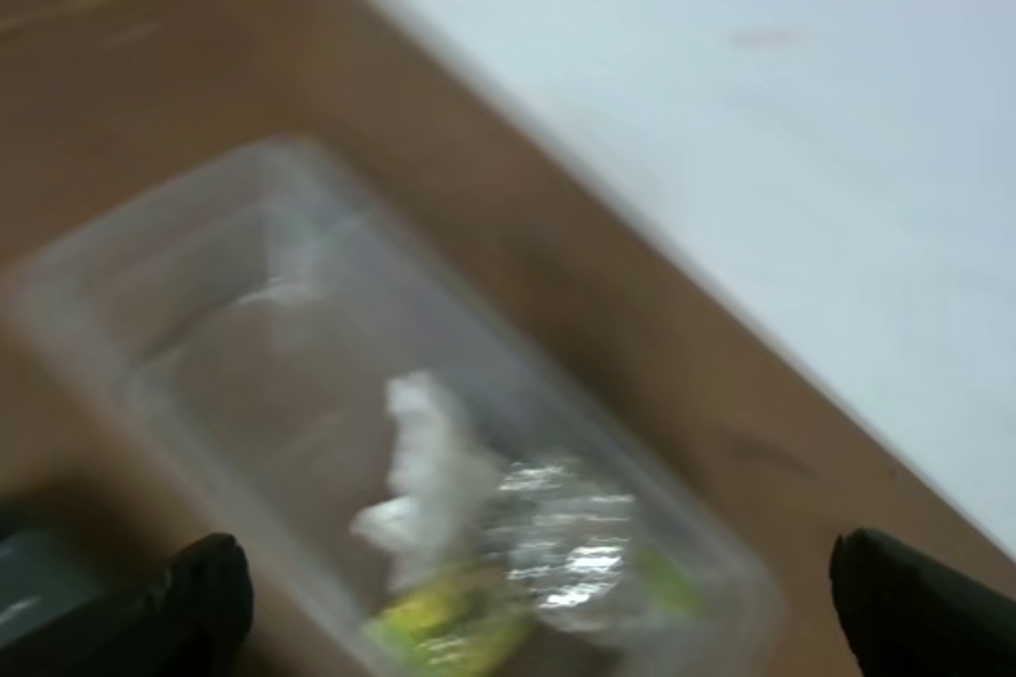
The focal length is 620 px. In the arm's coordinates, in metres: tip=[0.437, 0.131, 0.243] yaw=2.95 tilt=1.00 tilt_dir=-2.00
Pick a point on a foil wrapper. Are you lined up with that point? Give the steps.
Foil wrapper: at (559, 528)
Where the gripper would land if lowered straight down: (350, 644)
Gap right in the image ~ 0.085 m
Gap up in the image ~ 0.051 m
Image right, in the arm's axes = (cos(yaw), sin(yaw)) = (cos(2.95), sin(2.95)) = (-0.982, 0.190)
Image up, in the arm's axes = (-sin(yaw), cos(yaw)) = (-0.190, -0.982)
Move = gap right * image right + gap up * image up = 0.085 * (-0.982, 0.190) + 0.051 * (-0.190, -0.982) = (-0.093, -0.034) m
Goal = tip + move = (0.437, 0.131) + (-0.093, -0.034) = (0.344, 0.097) m
Length of the move = sqrt((-0.093)**2 + (-0.034)**2) = 0.099 m
Lined up (within 0.02 m)? 0.099 >= 0.02, so no
